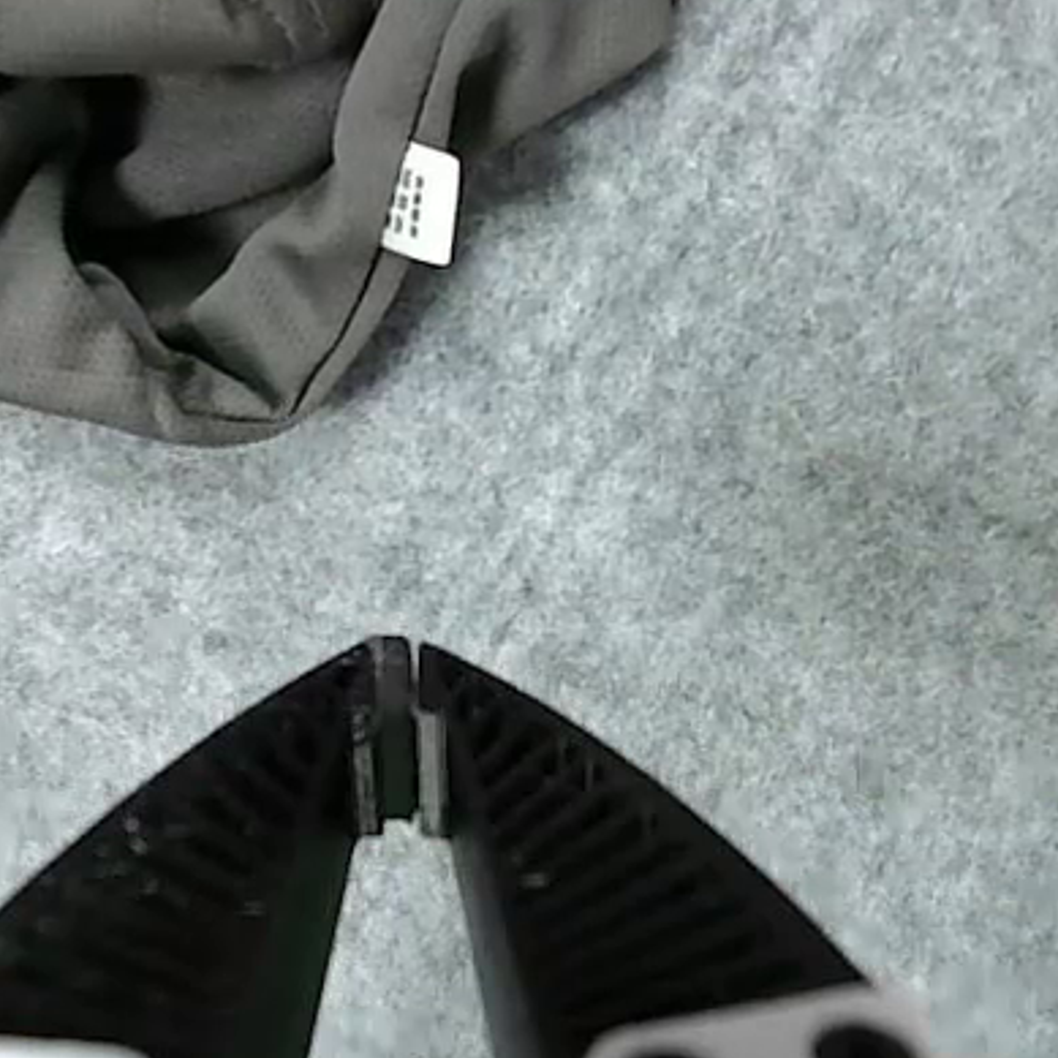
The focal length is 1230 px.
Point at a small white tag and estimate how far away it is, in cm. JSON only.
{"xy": [420, 202], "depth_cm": 16.9}
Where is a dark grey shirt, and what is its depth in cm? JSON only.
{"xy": [172, 107], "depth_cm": 18.8}
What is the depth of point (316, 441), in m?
0.208
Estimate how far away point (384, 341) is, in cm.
20.4
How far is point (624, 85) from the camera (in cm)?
19.4
